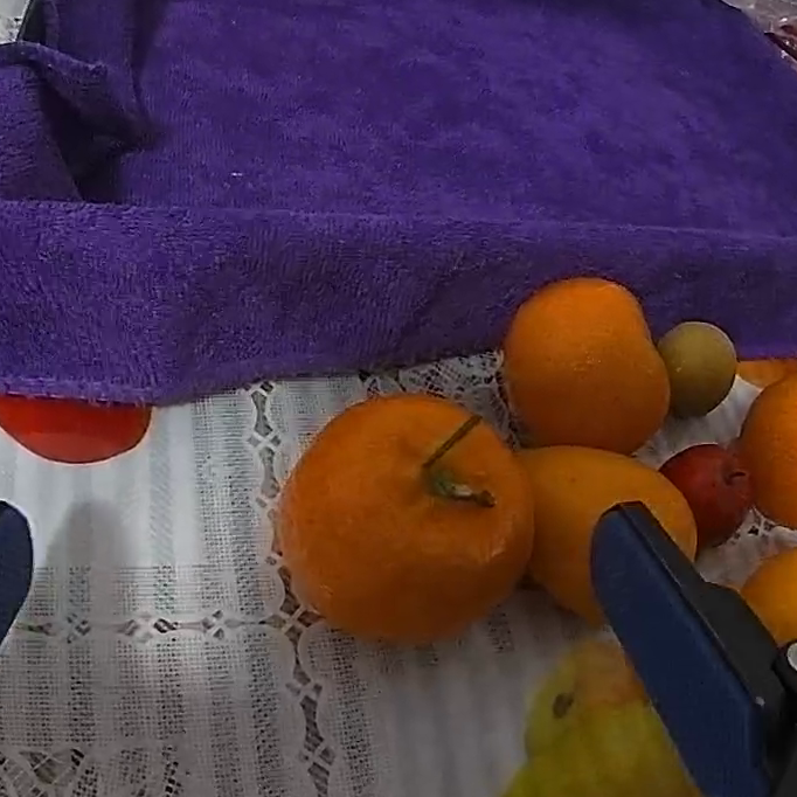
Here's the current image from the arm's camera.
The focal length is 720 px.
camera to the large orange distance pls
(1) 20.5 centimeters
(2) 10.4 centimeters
2
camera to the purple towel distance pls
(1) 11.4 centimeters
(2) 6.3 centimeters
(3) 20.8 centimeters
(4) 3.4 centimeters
3
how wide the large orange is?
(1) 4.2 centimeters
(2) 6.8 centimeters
1
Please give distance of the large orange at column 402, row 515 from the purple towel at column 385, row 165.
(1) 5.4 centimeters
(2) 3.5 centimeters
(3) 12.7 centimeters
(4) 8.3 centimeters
3
